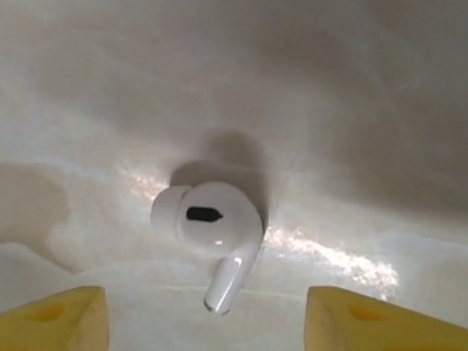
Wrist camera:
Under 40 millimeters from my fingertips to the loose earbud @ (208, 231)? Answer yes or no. Yes.
